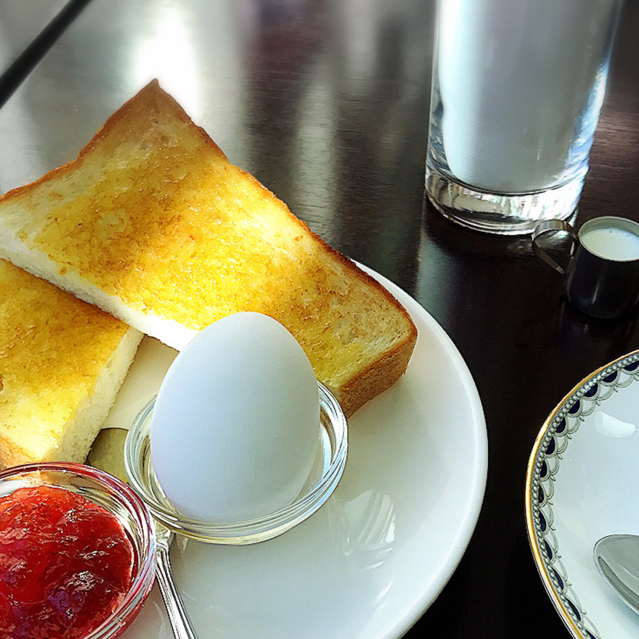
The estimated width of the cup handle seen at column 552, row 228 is 0.015 m.
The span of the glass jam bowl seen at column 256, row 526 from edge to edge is 0.055 m.
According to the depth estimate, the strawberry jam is 0.306 m from the camera.
